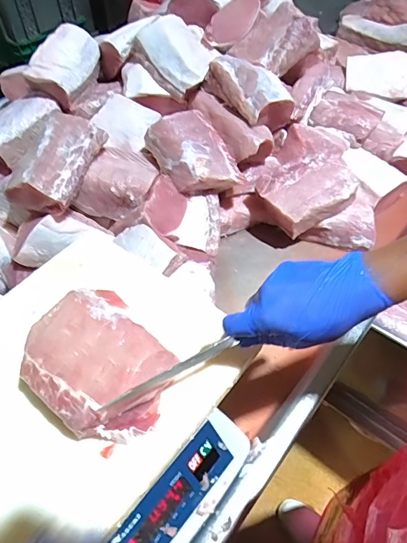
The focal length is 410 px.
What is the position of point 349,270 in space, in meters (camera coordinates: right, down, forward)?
(0.135, -0.001, 0.379)

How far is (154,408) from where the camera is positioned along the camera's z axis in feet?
1.390

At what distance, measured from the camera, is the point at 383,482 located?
377mm

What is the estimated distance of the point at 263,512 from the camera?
128.2cm

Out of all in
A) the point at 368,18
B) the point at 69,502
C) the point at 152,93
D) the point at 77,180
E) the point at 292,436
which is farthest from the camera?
the point at 368,18

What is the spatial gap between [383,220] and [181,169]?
0.466 m

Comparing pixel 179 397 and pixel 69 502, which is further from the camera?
pixel 179 397

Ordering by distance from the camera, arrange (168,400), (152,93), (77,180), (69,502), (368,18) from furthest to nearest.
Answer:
(368,18) → (152,93) → (77,180) → (168,400) → (69,502)

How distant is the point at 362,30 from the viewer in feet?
4.264

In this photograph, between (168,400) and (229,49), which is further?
(229,49)

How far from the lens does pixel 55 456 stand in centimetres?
41.0

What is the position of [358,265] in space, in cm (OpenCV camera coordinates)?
(14.3, -0.5, 37.6)

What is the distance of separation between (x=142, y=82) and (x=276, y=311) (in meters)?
0.607

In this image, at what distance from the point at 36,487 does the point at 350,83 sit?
110.8 centimetres

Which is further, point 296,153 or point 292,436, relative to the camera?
point 296,153

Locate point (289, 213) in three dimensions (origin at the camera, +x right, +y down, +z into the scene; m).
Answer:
(0.157, -0.106, 0.747)

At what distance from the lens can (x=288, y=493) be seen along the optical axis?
128.2 cm

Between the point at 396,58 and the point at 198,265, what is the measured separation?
863 millimetres

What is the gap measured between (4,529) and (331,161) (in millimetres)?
723

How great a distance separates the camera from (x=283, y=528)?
120.7 centimetres

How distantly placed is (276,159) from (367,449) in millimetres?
1094

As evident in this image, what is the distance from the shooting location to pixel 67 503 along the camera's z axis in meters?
0.380

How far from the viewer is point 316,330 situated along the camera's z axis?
1.236 feet
